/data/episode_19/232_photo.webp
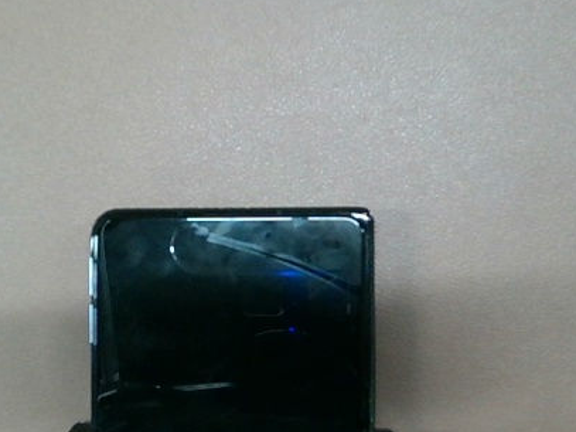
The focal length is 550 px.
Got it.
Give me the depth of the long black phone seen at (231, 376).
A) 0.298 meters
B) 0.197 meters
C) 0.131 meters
C
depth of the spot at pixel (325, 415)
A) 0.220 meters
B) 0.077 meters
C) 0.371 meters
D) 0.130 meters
D
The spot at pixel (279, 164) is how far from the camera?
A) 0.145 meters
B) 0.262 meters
A
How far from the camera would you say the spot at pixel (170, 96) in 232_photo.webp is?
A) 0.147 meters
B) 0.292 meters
A
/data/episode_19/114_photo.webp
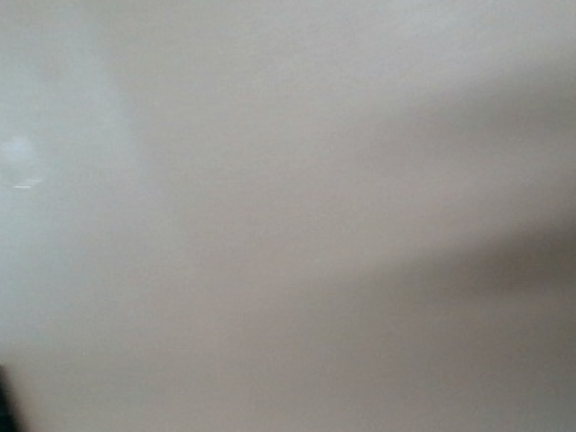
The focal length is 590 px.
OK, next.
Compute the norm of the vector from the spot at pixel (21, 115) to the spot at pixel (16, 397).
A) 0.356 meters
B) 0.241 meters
B
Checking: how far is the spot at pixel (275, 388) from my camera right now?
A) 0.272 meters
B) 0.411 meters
B
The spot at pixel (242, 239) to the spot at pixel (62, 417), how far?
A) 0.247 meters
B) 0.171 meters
A
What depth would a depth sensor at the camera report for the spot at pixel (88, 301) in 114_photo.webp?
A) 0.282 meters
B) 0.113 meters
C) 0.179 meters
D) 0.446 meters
D
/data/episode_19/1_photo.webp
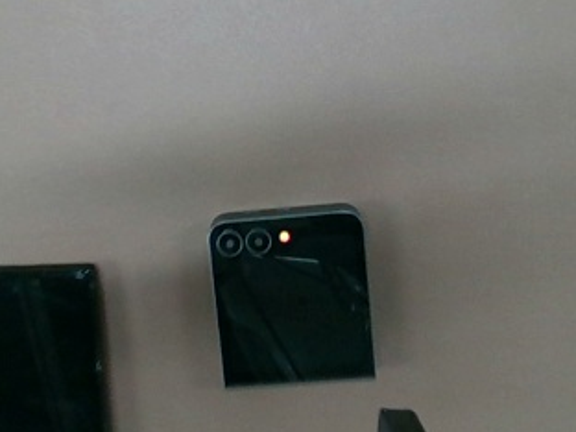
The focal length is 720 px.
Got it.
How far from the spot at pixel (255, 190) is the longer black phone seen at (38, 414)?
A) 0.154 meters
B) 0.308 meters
A
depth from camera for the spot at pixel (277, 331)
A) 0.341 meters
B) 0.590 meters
A
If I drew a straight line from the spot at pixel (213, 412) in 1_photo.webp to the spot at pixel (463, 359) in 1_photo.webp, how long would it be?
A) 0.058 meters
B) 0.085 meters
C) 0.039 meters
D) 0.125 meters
D
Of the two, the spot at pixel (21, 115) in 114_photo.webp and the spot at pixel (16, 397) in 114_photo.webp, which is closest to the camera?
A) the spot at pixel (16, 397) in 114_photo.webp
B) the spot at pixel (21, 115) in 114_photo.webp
B
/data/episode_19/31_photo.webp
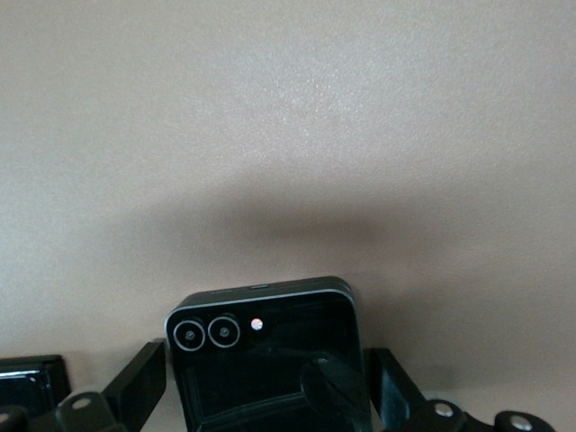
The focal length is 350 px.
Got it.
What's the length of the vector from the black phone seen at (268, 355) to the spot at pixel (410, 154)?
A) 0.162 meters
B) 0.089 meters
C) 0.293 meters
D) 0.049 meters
B
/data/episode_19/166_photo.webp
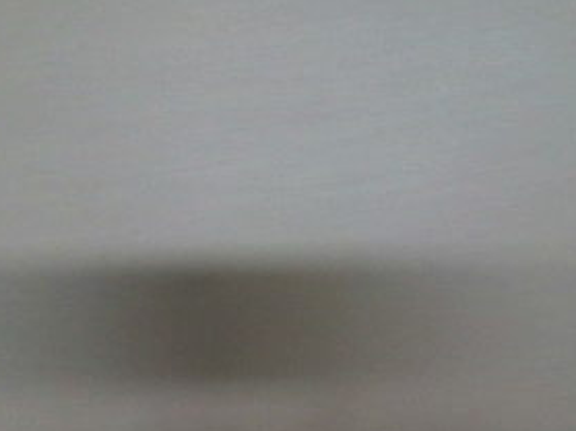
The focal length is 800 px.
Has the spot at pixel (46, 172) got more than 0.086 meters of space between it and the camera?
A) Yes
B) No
A
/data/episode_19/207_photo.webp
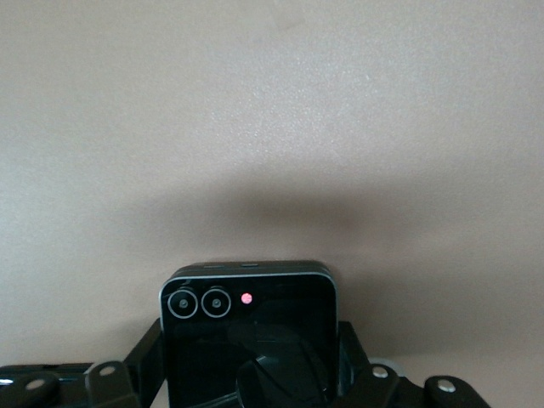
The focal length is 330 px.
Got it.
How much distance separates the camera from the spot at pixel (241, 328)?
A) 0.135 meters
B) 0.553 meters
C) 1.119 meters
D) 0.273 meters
A
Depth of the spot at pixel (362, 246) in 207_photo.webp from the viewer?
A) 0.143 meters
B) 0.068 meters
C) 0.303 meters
A
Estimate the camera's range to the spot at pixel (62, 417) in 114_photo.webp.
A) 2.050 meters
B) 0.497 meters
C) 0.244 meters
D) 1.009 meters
B
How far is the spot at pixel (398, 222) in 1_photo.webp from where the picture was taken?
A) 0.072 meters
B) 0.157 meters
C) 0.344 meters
C
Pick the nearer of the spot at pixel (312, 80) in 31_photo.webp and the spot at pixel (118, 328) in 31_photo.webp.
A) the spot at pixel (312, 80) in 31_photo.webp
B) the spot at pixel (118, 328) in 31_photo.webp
A
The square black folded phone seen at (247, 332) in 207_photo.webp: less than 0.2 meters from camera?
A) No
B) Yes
B
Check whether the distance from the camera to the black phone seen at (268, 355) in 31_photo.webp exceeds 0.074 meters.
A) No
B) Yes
B
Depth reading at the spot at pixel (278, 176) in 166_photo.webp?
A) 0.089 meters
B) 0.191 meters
B
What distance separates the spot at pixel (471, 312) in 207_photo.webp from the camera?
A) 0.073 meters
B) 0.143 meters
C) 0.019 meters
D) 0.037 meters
B
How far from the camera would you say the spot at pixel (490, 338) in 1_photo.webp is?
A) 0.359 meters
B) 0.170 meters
A
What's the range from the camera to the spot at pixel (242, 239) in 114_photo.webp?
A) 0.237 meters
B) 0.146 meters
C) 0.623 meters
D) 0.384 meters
D
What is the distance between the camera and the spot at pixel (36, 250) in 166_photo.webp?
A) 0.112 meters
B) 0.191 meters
B
